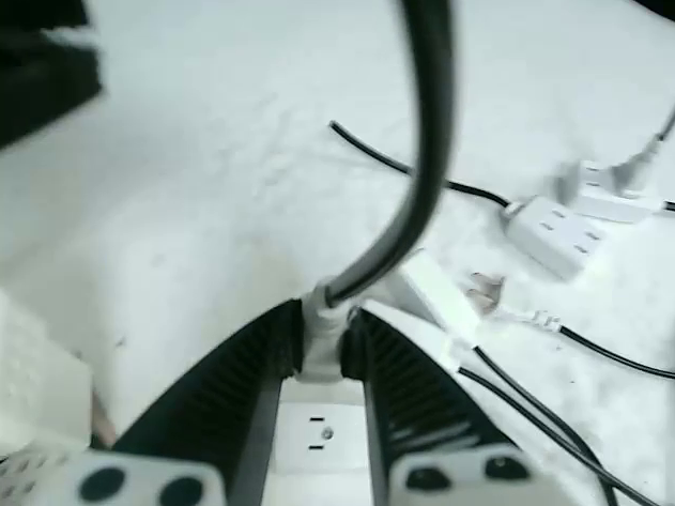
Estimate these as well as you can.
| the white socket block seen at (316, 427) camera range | 8.6 in |
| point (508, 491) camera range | 2.8 in |
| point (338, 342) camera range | 5.1 in |
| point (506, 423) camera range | 9.4 in |
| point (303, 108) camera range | 13.8 in |
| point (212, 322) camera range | 10.5 in |
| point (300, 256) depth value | 11.3 in |
